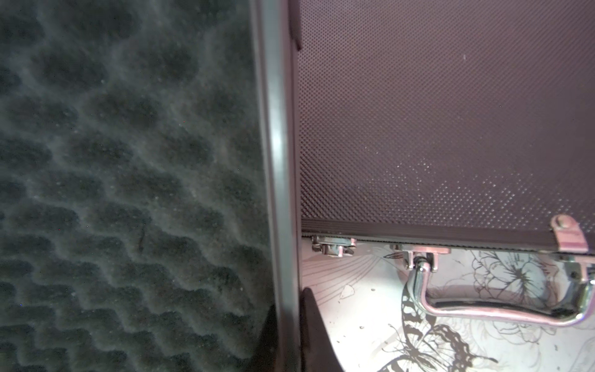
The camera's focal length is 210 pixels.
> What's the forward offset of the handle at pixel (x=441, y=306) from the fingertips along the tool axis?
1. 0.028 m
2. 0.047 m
1
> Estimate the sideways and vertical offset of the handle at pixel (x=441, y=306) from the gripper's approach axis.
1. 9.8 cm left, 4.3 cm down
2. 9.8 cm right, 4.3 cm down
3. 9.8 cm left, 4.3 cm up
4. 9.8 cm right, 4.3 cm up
2
